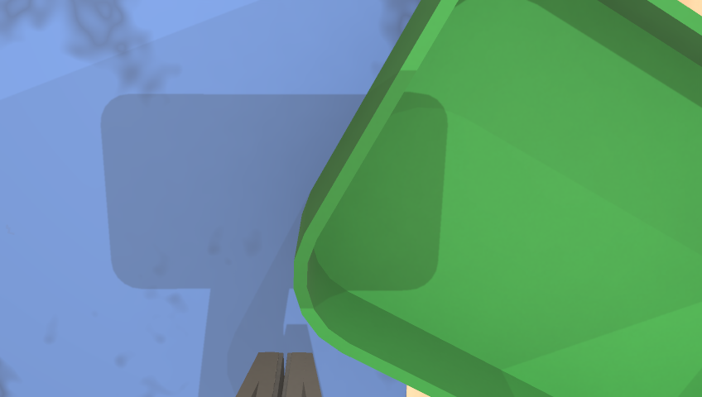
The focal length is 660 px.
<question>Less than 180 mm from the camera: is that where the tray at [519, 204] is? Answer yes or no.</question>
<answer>yes</answer>
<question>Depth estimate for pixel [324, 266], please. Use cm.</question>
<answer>approx. 12.5 cm</answer>
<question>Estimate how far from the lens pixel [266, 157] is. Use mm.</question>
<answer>approx. 122 mm</answer>
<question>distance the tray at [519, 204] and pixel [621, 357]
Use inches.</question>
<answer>approx. 1.6 in</answer>
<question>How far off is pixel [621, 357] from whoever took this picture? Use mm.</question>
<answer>approx. 132 mm</answer>
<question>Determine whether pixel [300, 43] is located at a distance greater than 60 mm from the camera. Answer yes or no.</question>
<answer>yes</answer>
